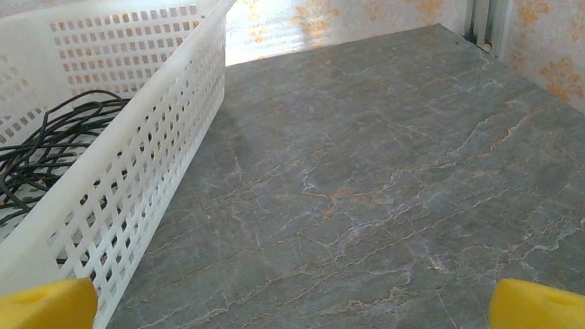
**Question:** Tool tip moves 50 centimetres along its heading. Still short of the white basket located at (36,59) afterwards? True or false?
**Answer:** false

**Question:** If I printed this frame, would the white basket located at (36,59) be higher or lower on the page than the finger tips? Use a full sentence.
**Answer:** The white basket located at (36,59) is higher in the frame.

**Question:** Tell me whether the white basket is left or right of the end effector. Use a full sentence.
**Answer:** To reach the white basket, the hand has to go left.

